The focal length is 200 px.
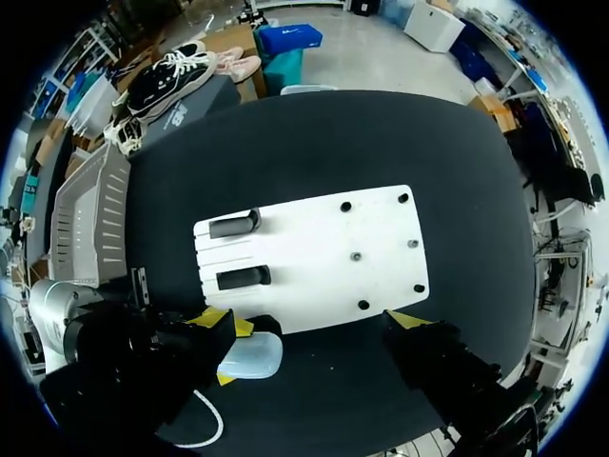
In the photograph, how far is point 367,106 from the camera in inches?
10.36

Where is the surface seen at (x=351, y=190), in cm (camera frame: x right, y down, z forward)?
(5.6, -6.3, 25.2)

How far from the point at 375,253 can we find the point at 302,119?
21.7 cm

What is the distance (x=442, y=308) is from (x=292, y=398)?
0.863 feet

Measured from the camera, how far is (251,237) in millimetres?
239

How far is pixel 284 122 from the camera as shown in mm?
260

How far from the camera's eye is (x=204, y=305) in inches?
9.43

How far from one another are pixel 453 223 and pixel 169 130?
67.6 centimetres

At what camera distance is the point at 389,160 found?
10.06 inches

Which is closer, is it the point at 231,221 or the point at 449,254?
the point at 231,221

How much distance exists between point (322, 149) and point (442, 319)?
0.31m

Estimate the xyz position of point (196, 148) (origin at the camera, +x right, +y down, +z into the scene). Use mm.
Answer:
(-177, -144, 258)

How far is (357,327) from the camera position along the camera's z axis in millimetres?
239

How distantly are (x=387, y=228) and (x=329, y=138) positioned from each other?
0.15 m

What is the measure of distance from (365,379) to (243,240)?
263 mm

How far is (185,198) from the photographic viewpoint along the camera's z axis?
0.825ft

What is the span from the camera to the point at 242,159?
0.837ft

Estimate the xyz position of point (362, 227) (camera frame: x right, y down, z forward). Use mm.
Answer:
(66, -15, 241)

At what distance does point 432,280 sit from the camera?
24.3 centimetres

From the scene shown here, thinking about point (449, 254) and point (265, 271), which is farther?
point (449, 254)

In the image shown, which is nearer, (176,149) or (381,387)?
(381,387)
